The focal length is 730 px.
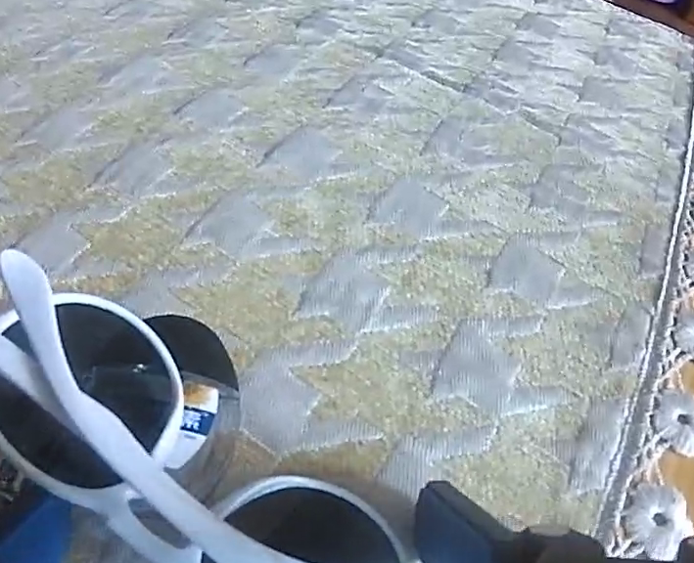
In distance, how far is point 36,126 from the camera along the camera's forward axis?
25.2 centimetres

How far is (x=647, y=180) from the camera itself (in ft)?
0.88

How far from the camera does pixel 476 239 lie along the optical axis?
0.755 ft

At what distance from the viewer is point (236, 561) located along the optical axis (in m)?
0.12

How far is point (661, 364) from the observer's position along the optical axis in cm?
20.0

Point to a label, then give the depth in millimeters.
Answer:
[205, 404], 158 millimeters

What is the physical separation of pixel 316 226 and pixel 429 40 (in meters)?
0.14

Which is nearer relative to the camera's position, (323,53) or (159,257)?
(159,257)

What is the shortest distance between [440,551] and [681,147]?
239 millimetres

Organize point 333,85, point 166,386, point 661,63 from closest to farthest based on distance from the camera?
point 166,386
point 333,85
point 661,63

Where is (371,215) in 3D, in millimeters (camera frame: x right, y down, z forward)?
(8, -21, 232)

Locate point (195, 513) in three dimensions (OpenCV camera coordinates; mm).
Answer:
(-26, 41, 122)

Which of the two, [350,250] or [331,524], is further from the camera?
[350,250]

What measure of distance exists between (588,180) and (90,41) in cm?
21.9

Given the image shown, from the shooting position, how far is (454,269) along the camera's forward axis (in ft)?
0.72

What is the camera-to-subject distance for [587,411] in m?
0.19

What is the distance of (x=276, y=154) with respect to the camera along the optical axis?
0.25 metres
